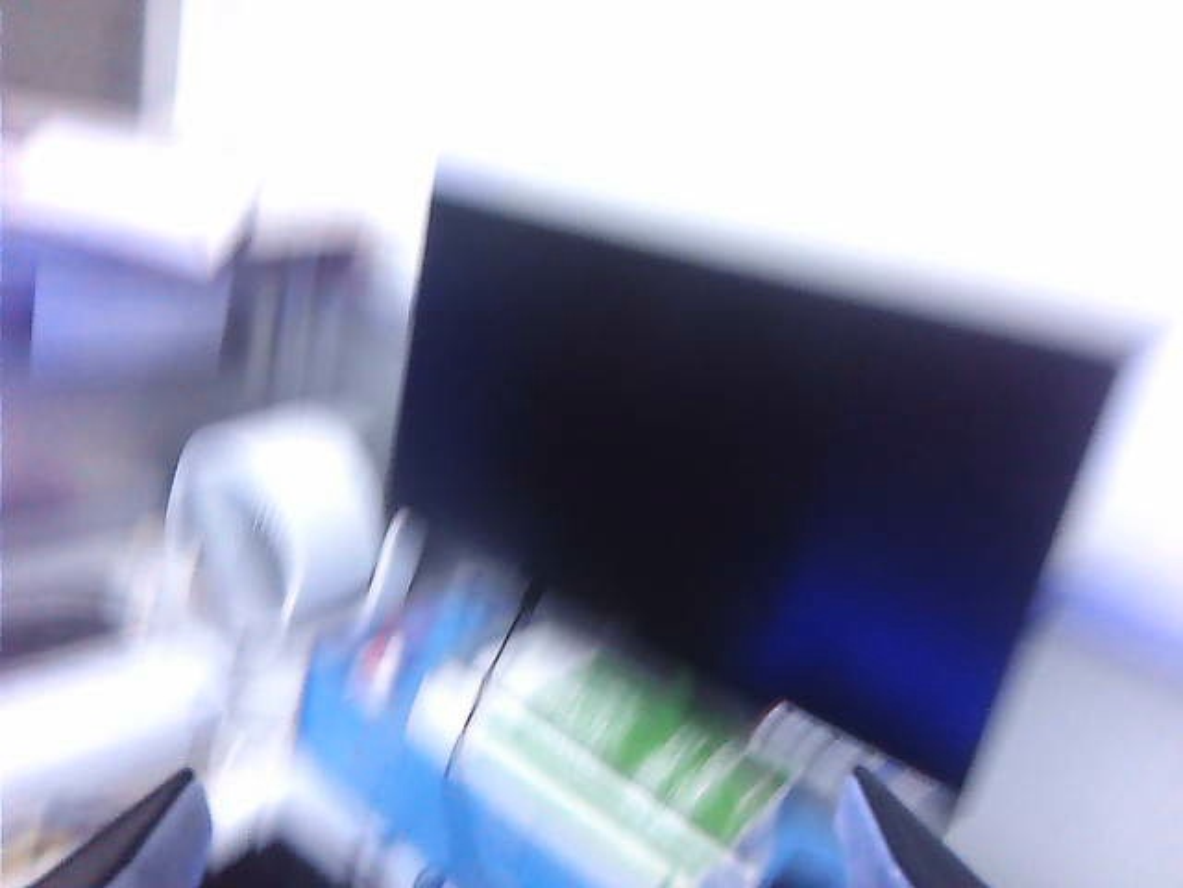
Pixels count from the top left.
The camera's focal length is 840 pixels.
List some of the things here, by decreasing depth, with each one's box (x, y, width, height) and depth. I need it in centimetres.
- white tape roll: [166, 407, 217, 231]; 77.4 cm
- black monitor: [388, 183, 728, 603]; 55.1 cm

